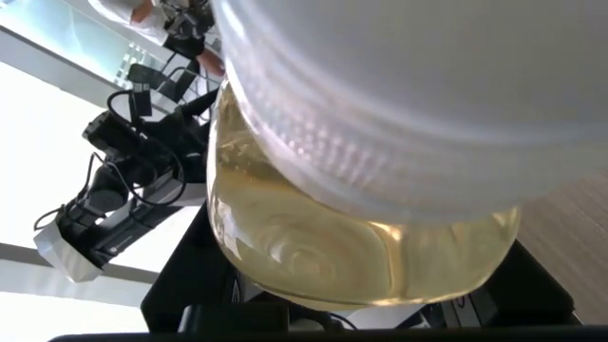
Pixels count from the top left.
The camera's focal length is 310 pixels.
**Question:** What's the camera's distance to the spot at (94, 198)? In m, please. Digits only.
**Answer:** 0.572

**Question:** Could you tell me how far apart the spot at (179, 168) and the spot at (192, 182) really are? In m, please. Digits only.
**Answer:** 0.035

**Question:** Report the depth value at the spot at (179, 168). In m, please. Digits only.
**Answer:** 0.569

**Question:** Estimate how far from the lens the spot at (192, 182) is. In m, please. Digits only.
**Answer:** 0.578

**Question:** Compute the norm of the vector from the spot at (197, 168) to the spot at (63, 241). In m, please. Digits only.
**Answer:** 0.318

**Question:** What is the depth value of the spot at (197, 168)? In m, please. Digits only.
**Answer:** 0.574

